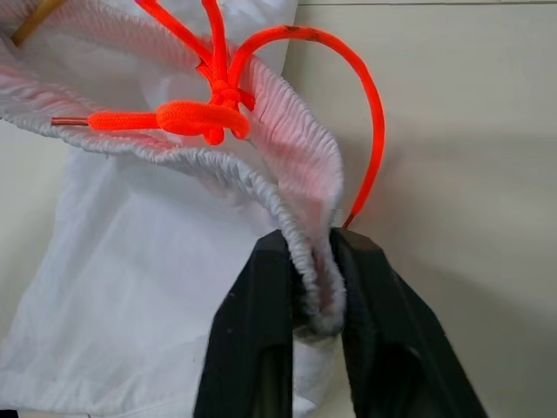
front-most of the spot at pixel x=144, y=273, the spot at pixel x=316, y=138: The spot at pixel x=316, y=138
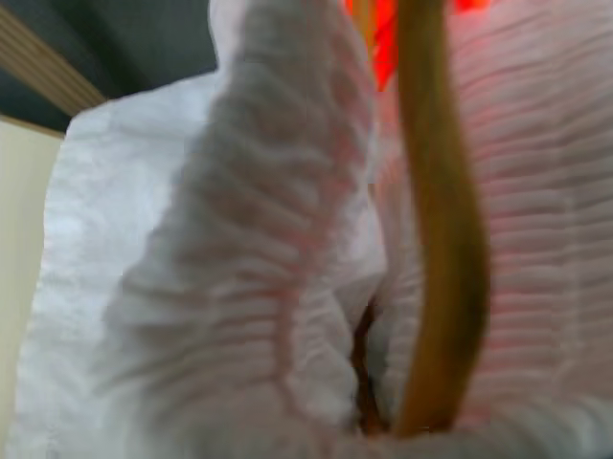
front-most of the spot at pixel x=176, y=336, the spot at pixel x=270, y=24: The spot at pixel x=176, y=336
